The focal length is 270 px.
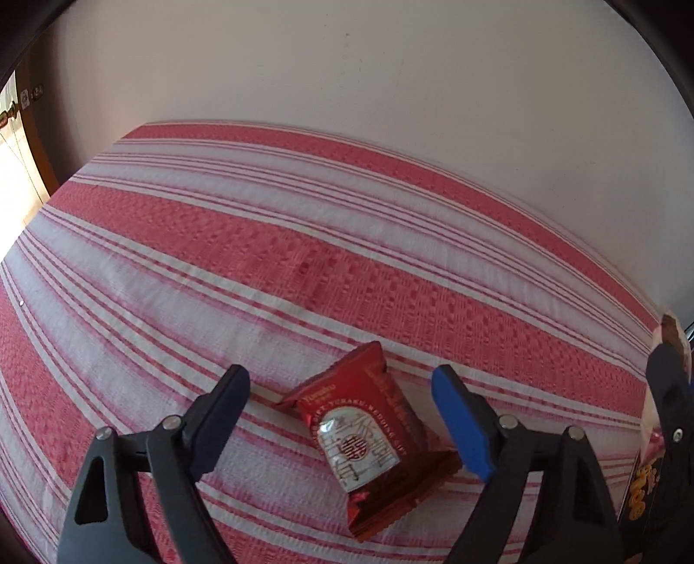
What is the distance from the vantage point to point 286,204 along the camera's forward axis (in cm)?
20.6

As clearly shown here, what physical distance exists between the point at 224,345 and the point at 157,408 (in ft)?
0.175

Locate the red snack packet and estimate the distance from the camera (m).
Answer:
(369, 447), 0.089 m

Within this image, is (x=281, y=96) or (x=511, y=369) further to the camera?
(x=281, y=96)

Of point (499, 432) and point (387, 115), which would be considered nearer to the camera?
point (499, 432)

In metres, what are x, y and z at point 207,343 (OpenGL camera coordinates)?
(-0.072, -0.027, -0.133)

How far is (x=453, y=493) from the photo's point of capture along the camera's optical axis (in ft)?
0.333

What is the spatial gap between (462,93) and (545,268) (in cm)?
21.4

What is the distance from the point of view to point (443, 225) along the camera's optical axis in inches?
8.66

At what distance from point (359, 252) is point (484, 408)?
0.134m

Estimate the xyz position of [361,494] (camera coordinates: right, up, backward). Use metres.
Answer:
(0.008, -0.075, -0.080)

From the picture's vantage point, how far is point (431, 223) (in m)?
0.218

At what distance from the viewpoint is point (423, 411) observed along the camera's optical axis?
0.417 feet

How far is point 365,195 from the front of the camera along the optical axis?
22.8cm

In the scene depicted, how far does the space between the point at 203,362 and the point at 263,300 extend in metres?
0.051

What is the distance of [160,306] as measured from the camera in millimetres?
140

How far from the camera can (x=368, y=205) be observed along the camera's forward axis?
0.219 m

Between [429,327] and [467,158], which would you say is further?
[467,158]
